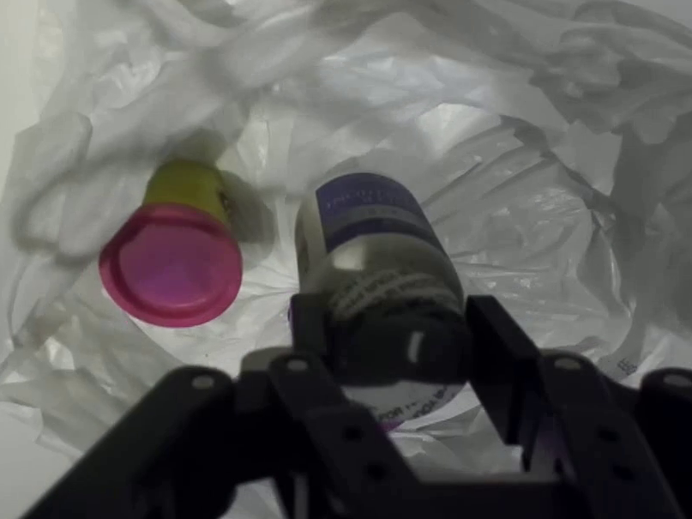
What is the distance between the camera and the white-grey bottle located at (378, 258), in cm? Roughly 17.8 cm
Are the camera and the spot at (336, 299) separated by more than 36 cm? No
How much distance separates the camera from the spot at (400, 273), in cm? Roughly 17.3 cm
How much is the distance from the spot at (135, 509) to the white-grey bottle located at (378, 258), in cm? Roughly 10.6 cm
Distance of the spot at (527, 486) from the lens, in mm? Roughly 99 mm
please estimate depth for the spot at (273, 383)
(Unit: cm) Roughly 12.0 cm
